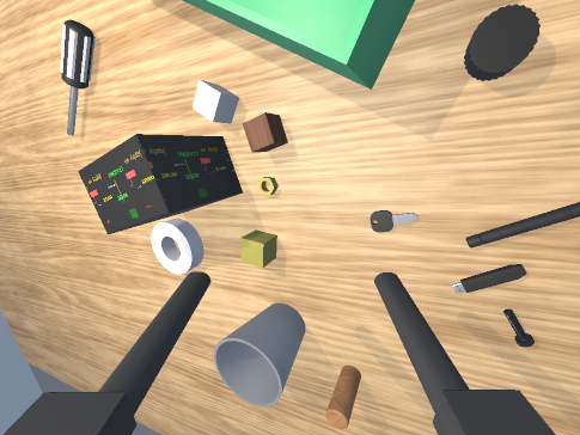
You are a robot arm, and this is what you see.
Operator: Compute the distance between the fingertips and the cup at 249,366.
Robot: 18.0 cm
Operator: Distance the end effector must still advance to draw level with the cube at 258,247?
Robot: 10.1 cm
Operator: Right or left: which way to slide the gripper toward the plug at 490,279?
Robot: right
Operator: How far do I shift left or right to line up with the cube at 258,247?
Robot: 3.7 cm to the left
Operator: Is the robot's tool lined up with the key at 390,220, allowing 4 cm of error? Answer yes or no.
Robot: no
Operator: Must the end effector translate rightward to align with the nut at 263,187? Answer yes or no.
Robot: no
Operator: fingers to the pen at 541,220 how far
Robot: 16.7 cm
